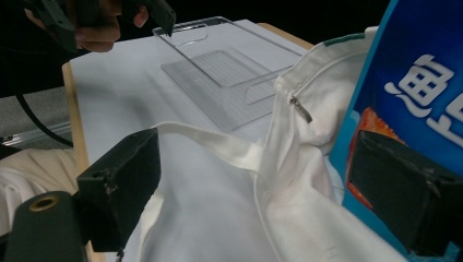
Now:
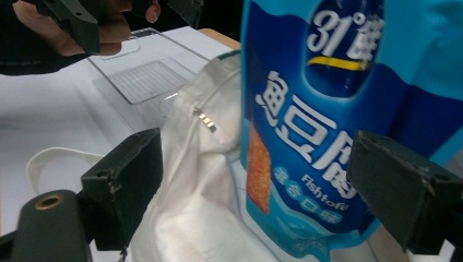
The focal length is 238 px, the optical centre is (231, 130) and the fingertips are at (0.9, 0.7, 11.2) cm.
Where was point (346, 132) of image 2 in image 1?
out of view
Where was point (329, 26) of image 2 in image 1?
out of view
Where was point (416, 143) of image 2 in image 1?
out of view
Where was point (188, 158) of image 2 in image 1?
[293, 147]
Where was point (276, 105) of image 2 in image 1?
[427, 93]
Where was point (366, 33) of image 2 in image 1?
out of view
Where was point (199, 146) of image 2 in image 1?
[299, 136]
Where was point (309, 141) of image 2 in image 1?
out of view
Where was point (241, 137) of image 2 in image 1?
[339, 130]
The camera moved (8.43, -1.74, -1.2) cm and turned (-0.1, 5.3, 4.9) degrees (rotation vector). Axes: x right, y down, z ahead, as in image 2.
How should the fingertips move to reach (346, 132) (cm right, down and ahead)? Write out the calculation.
In image 1: out of view, so can't triangulate
Depth by eye ≈ 14.7 cm
Right of the camera = (x − centre x) × depth / focal length = (346 − 231) × 14.7 / 238 = 7.1 cm
Down from the camera = (y − centre y) × depth / focal length = (132 − 130) × 14.7 / 238 = 0.1 cm
Offset = (right, down, depth) − fingertips = (7.1, 0.1, 14.7) − (0.9, 0.7, 11.2) = (6.2, -0.6, 3.5) cm
Between the fingers? no
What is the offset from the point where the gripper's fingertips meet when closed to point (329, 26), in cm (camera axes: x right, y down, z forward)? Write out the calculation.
In image 1: out of view, so can't triangulate
Depth by eye ≈ 14.5 cm
Right of the camera = (x − centre x) × depth / focal length = (329 − 231) × 14.5 / 238 = 6.0 cm
Down from the camera = (y − centre y) × depth / focal length = (26 − 130) × 14.5 / 238 = -6.3 cm
Offset = (right, down, depth) − fingertips = (6.0, -6.3, 14.5) − (0.9, 0.7, 11.2) = (5.1, -7.0, 3.3) cm
Between the fingers? no
